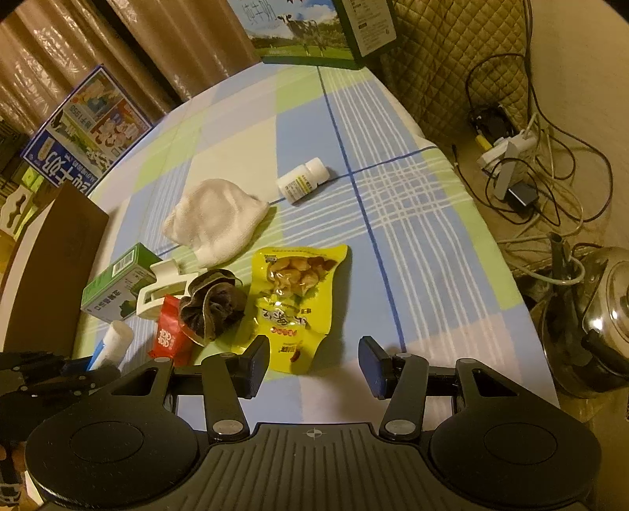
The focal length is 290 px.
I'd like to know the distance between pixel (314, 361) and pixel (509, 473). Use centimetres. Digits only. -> 16.9
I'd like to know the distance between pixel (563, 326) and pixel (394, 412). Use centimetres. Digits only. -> 45.7
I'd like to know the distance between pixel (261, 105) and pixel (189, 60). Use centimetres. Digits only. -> 120.1
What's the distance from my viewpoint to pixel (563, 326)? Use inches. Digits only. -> 13.0
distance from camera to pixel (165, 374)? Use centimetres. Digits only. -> 7.6
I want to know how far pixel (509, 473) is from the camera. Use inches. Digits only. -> 1.4
